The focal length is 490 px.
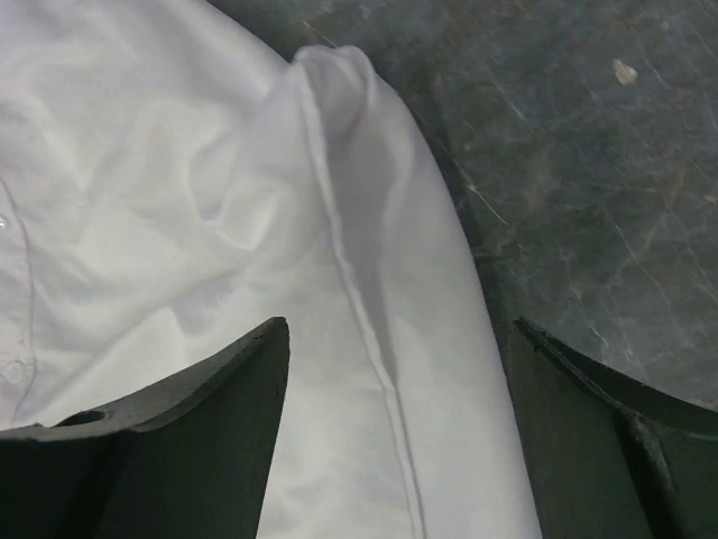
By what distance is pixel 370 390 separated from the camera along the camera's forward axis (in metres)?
0.219

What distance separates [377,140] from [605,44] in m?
0.094

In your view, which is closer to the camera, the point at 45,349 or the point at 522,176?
the point at 522,176

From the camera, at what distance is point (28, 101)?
265mm

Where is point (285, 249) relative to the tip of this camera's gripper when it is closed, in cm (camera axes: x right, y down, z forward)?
(-4.2, -2.5, 5.7)

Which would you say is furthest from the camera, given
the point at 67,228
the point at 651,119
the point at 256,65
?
the point at 67,228

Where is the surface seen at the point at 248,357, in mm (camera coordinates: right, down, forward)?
(-24, 20, 110)

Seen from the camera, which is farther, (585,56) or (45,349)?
(45,349)

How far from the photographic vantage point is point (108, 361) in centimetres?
26.9

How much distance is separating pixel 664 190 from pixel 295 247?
146 mm

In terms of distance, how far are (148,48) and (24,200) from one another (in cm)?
12.7

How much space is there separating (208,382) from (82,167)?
0.704 feet

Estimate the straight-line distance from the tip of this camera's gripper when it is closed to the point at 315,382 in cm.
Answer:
9.3

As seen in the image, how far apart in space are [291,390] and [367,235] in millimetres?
86

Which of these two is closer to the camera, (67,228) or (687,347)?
(687,347)

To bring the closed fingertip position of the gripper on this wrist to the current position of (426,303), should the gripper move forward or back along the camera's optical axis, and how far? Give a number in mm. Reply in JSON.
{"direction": "forward", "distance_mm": 57}

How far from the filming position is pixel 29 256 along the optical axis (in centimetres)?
28.9

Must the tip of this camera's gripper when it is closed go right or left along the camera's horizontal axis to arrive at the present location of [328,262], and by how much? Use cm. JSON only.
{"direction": "left", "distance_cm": 2.5}

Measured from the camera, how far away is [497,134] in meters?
0.192

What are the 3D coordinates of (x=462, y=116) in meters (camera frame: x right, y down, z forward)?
(0.043, -0.063, 0.196)

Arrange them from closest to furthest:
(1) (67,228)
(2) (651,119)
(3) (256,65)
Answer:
(2) (651,119), (3) (256,65), (1) (67,228)

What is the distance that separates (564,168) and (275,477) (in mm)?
195

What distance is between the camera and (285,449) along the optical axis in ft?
0.779

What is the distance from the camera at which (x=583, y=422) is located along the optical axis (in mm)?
82

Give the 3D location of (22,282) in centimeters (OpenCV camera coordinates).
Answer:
(-19.0, 0.7, 29.3)

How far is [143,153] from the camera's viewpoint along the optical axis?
23.7 centimetres

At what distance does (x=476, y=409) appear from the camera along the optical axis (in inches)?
7.96
